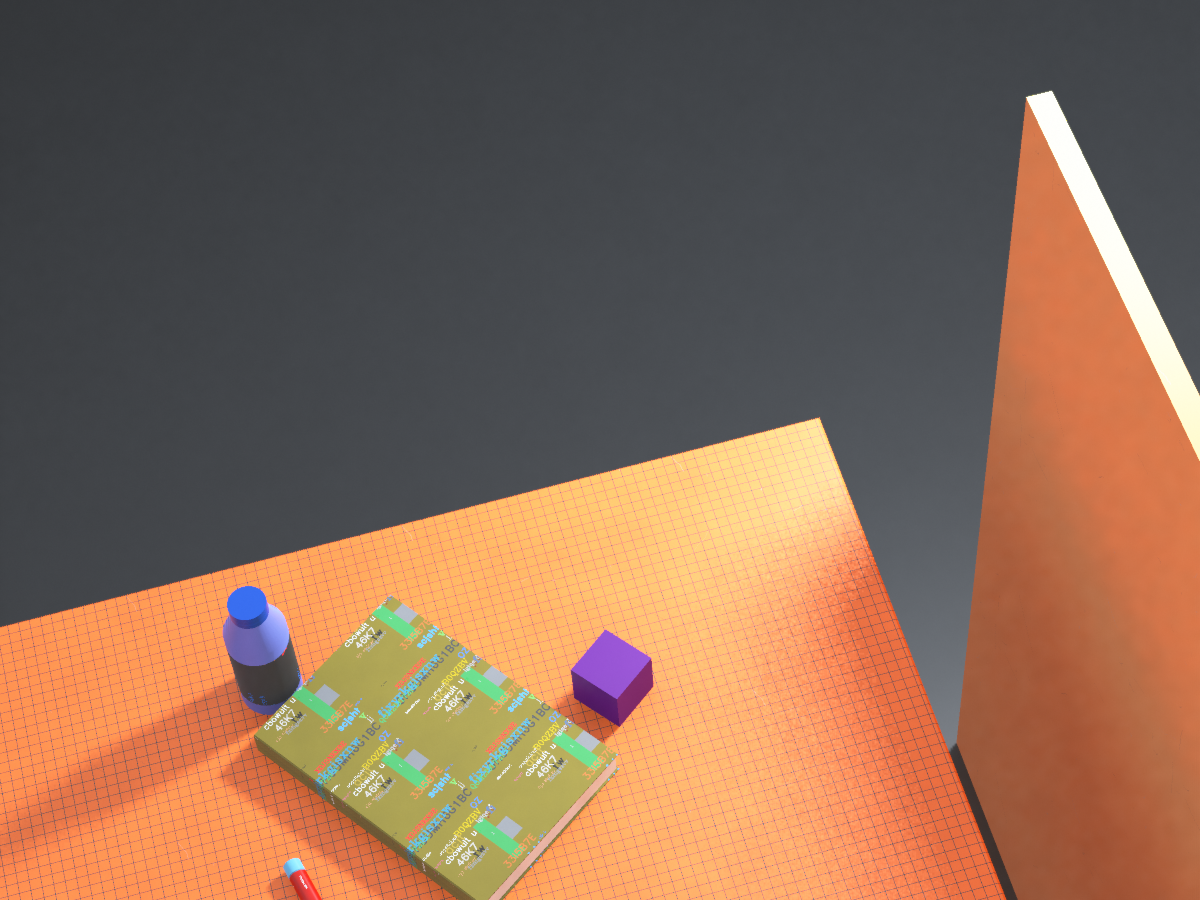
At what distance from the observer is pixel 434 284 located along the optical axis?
3320mm

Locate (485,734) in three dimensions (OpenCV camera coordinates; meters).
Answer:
(-0.088, 0.219, 2.189)

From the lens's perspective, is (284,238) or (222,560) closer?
(222,560)

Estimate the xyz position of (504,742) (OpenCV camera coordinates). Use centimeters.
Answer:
(-7.3, 22.4, 218.5)

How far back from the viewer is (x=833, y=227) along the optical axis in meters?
3.34

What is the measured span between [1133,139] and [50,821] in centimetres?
172.3

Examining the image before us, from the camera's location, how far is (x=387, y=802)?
7.090ft

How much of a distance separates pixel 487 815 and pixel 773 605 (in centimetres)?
29.5

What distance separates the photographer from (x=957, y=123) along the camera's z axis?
134.46 inches

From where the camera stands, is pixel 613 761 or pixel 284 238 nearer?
pixel 613 761

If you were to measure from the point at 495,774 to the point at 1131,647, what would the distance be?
1.646 feet

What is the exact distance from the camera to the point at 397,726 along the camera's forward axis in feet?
7.21

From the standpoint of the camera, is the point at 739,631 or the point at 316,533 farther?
the point at 316,533

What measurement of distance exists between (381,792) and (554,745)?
13.6 centimetres

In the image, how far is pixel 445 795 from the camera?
2162 millimetres

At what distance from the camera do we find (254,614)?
2.14 meters

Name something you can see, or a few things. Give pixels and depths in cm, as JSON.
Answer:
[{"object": "book", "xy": [437, 754], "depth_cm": 218.2}, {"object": "bottle", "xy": [260, 651], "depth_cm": 216.0}]

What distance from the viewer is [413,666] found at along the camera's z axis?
222.7 centimetres
